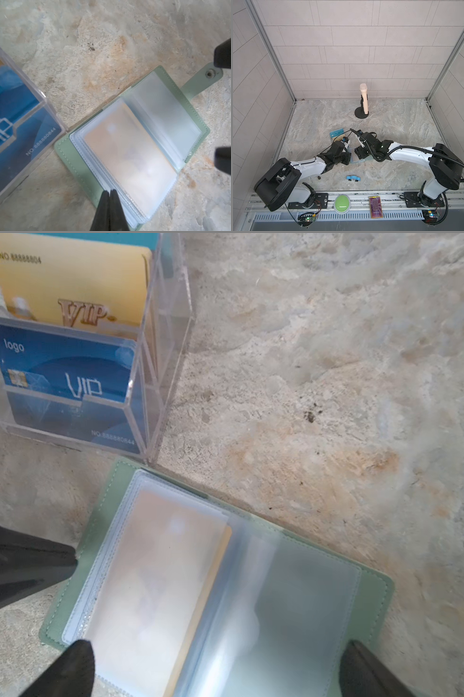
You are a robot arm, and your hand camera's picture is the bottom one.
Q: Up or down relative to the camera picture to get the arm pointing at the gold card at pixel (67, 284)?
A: Up.
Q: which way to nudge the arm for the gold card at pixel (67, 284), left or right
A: Left.
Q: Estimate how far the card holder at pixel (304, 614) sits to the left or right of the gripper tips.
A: 1.9 inches to the right.
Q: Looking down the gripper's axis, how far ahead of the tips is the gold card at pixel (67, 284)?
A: 4.8 inches.
